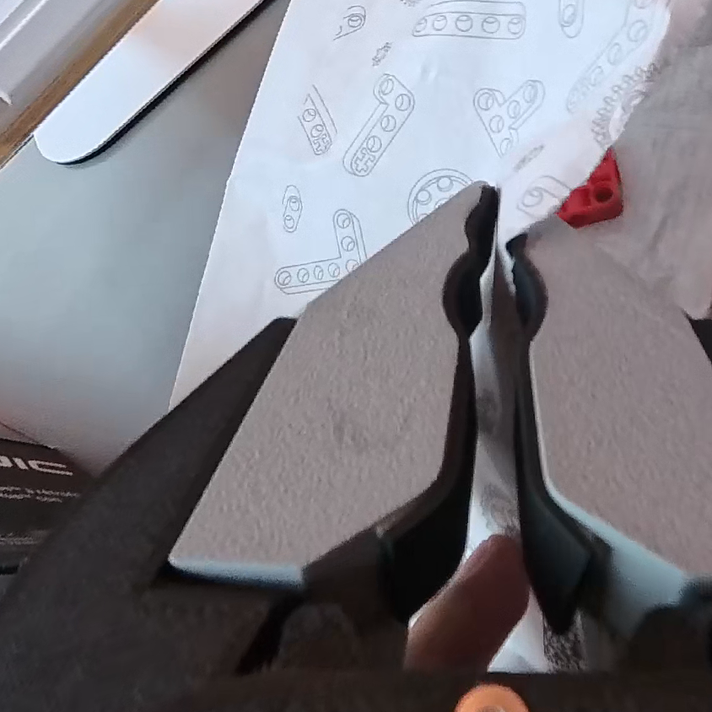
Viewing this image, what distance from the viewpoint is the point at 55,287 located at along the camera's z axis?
0.288 metres

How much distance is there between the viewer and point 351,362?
0.091m

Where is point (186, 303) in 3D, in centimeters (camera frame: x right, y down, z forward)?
(-5.4, -2.0, 24.8)

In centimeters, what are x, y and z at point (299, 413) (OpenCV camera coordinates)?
(-0.6, 0.6, 8.6)

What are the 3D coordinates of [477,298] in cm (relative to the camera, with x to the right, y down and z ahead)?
(2.1, -1.0, 11.4)

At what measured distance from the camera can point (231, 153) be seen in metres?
0.258

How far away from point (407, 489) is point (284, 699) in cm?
2.3

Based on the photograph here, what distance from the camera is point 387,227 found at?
6.37 inches

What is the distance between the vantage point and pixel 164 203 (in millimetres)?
270

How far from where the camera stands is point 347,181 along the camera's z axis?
0.169 metres

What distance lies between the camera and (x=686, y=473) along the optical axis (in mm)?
70

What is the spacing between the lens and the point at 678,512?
0.067m

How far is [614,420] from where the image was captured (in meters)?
0.077
